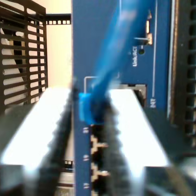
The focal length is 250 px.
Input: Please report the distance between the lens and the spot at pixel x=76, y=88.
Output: 0.129 m
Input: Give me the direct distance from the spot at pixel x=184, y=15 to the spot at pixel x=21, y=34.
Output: 0.402 m
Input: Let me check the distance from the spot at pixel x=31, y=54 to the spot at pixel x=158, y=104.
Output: 0.470 m
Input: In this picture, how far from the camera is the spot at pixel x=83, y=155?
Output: 0.132 m
